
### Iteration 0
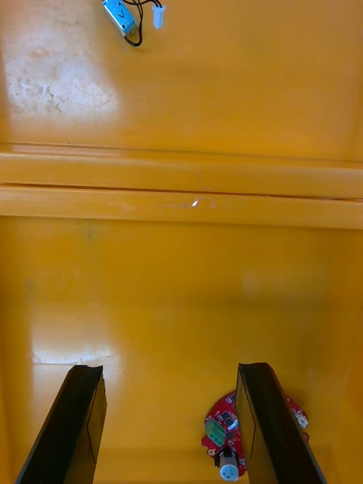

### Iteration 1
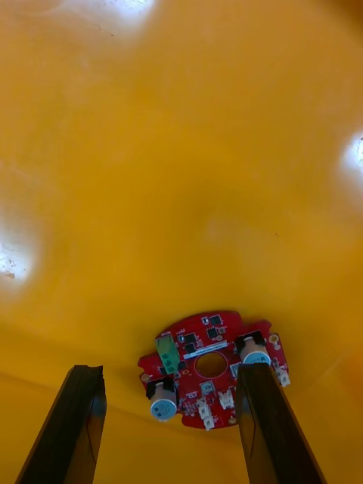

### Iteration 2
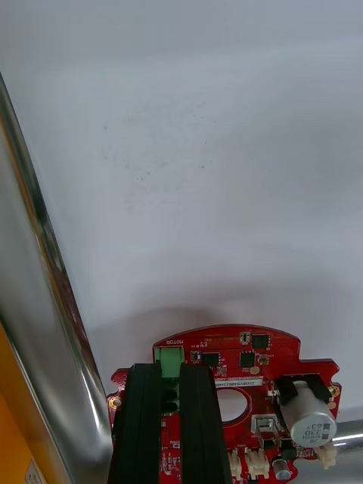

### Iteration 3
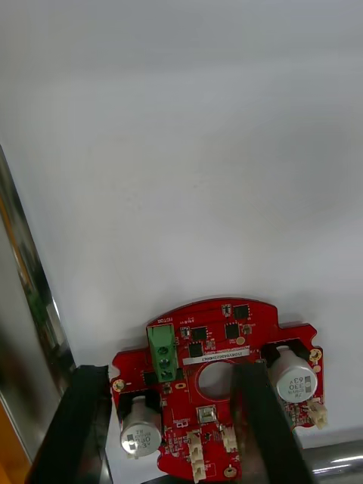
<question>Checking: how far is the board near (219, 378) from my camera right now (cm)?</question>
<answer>12.9 cm.</answer>
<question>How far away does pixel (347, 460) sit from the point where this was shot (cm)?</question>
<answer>15.4 cm.</answer>
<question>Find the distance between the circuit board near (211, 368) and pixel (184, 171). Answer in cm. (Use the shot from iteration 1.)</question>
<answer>12.8 cm.</answer>
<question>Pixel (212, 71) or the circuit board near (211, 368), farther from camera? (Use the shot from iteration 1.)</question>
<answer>The circuit board near (211, 368).</answer>
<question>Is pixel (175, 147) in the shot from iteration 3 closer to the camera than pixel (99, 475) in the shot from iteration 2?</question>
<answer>Yes.</answer>
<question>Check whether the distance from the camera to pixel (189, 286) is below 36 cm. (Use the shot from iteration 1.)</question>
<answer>Yes.</answer>
